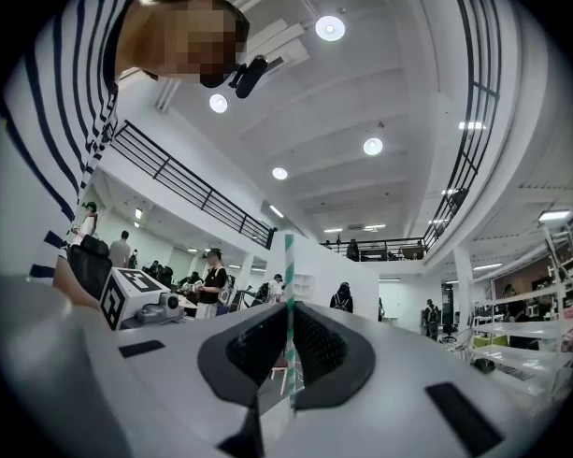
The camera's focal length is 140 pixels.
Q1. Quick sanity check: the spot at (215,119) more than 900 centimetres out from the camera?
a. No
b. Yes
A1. a

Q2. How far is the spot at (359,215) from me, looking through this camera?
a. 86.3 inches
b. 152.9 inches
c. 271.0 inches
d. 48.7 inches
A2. c

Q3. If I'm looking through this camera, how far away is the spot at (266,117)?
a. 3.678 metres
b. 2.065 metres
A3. a

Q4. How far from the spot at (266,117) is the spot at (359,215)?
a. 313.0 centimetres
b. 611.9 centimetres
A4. b

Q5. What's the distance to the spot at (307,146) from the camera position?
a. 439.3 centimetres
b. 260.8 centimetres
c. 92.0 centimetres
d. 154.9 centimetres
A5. a

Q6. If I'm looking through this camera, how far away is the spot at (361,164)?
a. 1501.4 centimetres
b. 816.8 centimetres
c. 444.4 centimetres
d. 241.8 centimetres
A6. c

